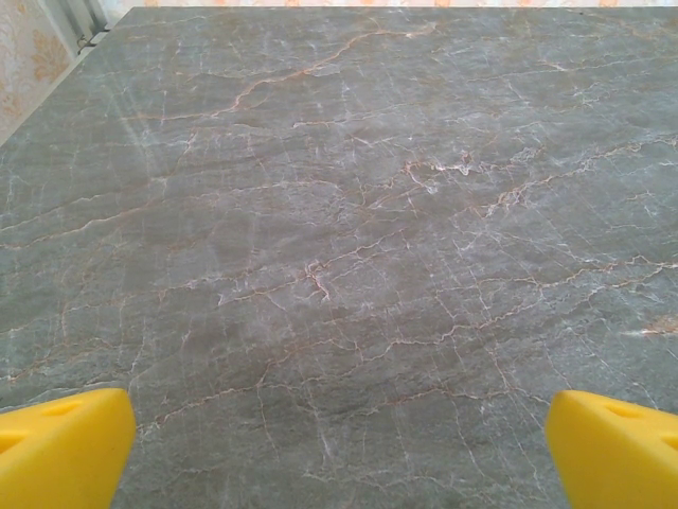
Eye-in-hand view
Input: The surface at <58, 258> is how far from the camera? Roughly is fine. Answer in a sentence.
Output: In camera coordinates, the surface at <58, 258> has a depth of 8 inches.
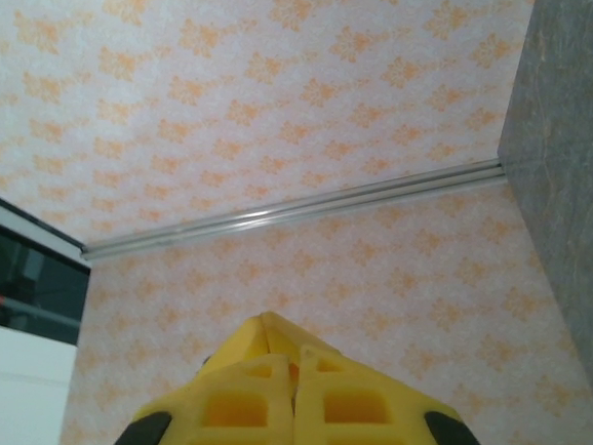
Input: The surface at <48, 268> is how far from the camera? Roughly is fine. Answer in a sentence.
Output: In camera coordinates, the surface at <48, 268> has a depth of 82 inches.
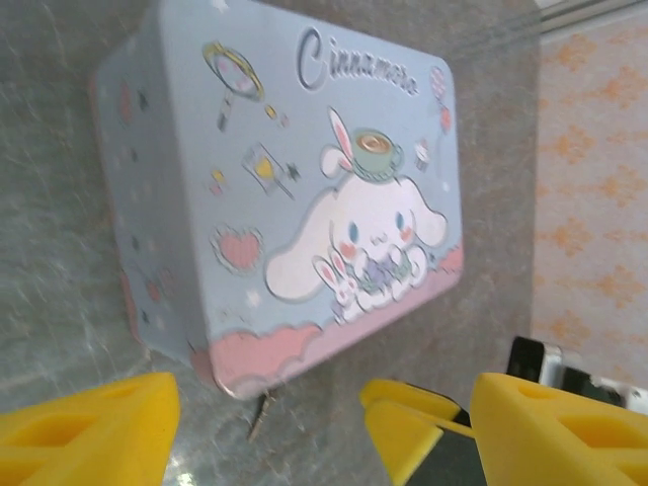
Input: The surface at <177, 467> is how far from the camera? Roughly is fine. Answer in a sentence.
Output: In camera coordinates, the surface at <177, 467> has a depth of 8 inches.
